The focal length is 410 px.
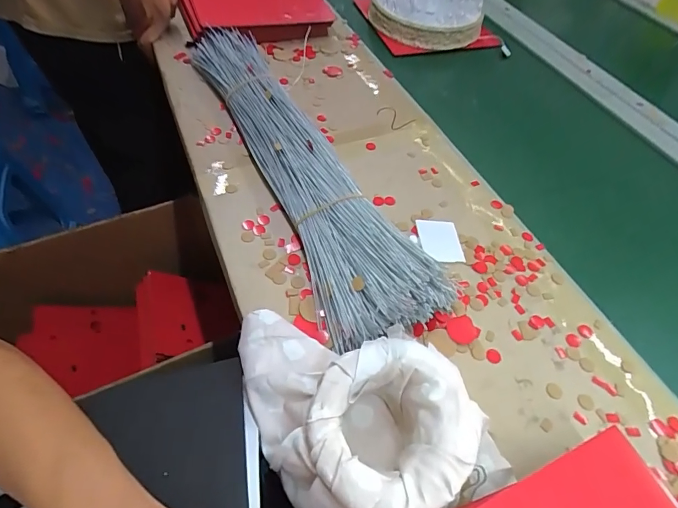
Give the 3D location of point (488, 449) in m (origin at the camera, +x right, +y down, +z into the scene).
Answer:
(0.120, 0.158, 0.326)

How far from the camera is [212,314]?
3.301ft

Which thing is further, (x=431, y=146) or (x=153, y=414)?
(x=431, y=146)

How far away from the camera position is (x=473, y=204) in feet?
1.600

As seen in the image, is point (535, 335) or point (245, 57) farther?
point (245, 57)

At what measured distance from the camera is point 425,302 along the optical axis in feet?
1.236

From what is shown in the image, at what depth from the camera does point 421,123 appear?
56.1cm

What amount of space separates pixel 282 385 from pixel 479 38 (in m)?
0.691

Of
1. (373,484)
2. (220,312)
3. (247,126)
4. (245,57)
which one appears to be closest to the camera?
(373,484)

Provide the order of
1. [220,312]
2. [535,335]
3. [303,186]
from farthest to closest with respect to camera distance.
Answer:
1. [220,312]
2. [303,186]
3. [535,335]

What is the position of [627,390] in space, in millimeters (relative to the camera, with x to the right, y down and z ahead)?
(261, 124, 368)

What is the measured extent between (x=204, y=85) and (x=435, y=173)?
358 mm

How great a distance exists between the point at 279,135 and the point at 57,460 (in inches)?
14.48

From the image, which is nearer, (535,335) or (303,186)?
(535,335)

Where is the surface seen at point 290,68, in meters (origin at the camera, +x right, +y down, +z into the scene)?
(-0.078, -0.301, 0.659)

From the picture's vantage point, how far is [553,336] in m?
0.396

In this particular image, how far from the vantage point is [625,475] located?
11.11 inches

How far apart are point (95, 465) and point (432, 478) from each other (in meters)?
0.210

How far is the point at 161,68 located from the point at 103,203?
1025mm

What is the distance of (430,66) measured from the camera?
73.7 cm

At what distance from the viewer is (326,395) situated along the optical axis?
0.944 ft

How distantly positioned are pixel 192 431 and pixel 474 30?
0.743 meters

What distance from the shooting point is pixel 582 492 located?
10.86 inches
